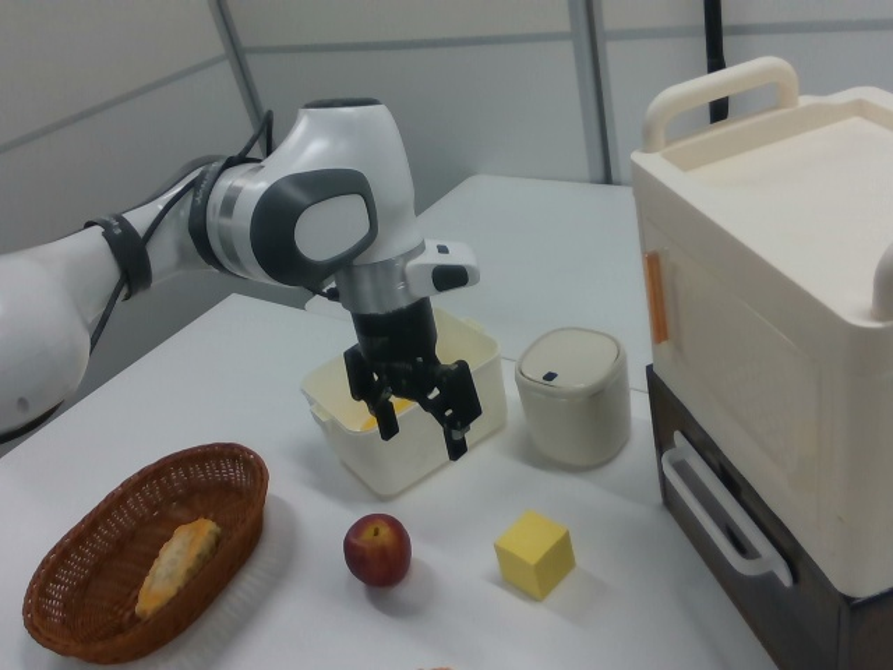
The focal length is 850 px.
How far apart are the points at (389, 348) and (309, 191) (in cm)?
18.0
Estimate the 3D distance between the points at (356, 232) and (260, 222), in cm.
7.8
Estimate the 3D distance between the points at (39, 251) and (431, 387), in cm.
36.1
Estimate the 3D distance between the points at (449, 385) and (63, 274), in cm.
33.8
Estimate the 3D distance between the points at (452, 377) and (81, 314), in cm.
32.4
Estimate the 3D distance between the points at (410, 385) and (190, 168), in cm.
27.4
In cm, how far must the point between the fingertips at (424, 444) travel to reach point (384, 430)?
4.7
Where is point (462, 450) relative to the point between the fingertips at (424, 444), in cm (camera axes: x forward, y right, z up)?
-4.4, 3.7, 0.0
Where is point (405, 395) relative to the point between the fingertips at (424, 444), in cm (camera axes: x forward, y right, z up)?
-3.7, -1.8, 5.2
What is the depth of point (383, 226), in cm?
71.3
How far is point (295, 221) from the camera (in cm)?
63.5
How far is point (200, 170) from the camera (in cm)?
71.2
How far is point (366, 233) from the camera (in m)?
0.680
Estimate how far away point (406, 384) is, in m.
0.794
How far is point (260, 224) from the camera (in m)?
0.633
